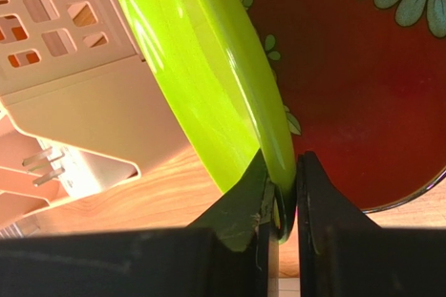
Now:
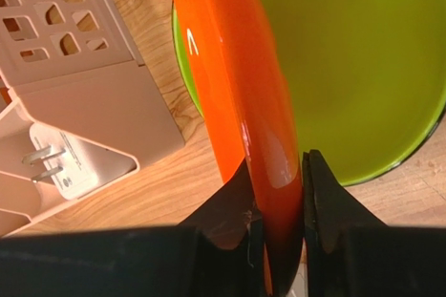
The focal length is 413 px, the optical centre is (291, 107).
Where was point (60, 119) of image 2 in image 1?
[53, 129]
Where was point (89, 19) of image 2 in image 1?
[87, 11]
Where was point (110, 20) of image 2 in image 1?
[111, 11]
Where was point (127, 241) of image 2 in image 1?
on the gripper
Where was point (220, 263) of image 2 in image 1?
on the gripper
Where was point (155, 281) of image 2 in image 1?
on the gripper
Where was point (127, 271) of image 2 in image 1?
on the gripper
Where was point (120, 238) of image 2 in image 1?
on the gripper
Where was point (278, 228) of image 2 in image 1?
on the gripper
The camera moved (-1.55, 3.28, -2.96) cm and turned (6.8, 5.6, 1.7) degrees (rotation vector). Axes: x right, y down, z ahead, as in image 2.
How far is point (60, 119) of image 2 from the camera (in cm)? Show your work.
In image 1: (53, 129)
Lens distortion: small
Without the rotation = (53, 129) rotated by (-6.8, -5.6, -1.7) degrees = (-7, 190)
Parallax in y = 190 - 119 = 71 px
Pixels from centre = 190 - 107 = 83 px
Depth = (focal length × move down - pixels from centre × move ahead) / parallax = (413 × 3.28 - 83 × (-2.96)) / 71 = (1354.64 - (-245.68)) / 71 = 1600.32 / 71 = 22.5 cm
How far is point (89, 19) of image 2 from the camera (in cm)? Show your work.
In image 1: (87, 11)
Lens distortion: small
Without the rotation = (87, 11) rotated by (-6.8, -5.6, -1.7) degrees = (37, 65)
Parallax in x = 37 - 89 = -52 px
Pixels from centre = 37 - 291 = -254 px
Depth = (focal length × move right - pixels from centre × move ahead) / parallax = (413 × (-1.55) - (-254) × (-2.96)) / (-52) = (-640.15 - 751.84) / (-52) = -1391.99 / (-52) = 26.8 cm
